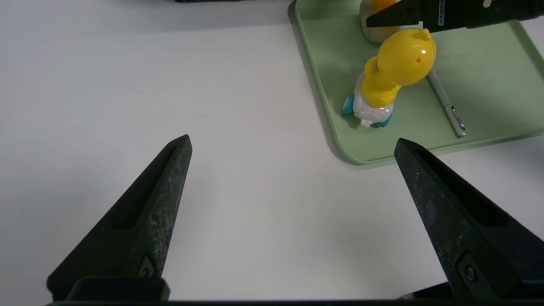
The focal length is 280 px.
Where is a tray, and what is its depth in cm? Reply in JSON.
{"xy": [490, 63], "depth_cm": 41.8}
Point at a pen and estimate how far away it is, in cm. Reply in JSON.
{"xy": [454, 118], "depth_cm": 36.1}
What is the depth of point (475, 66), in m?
0.412
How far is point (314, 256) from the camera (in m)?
0.285
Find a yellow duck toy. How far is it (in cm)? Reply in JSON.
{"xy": [395, 69], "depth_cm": 26.3}
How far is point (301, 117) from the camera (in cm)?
33.9
